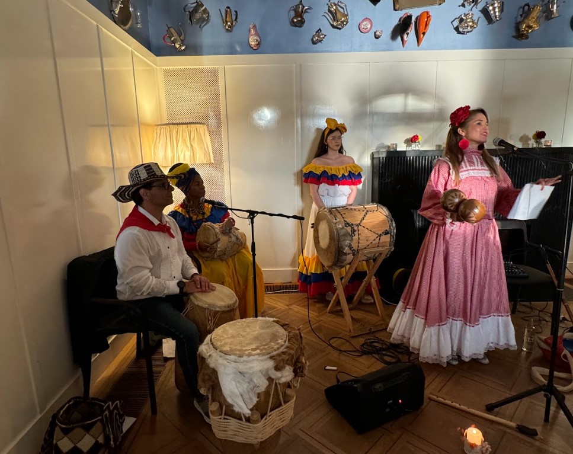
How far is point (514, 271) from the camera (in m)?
2.664
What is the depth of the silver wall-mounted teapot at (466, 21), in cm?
331.1
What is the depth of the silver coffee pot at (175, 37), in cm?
333.6
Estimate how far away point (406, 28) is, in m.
3.309
